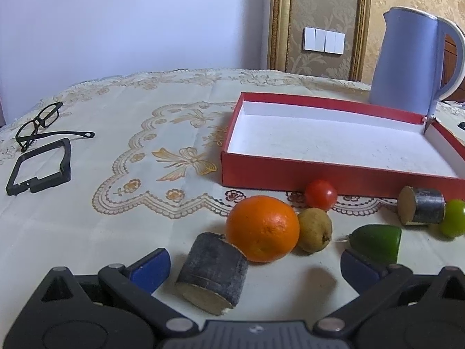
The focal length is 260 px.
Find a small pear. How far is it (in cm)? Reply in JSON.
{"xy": [314, 230], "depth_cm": 16.4}
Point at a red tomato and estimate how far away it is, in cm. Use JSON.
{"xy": [320, 194], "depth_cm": 20.0}
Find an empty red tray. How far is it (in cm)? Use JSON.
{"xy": [353, 178], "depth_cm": 21.1}
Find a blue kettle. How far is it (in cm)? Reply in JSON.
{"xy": [418, 61], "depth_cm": 37.9}
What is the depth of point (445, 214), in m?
0.181
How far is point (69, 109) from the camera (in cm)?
40.9
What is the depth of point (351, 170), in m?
0.206
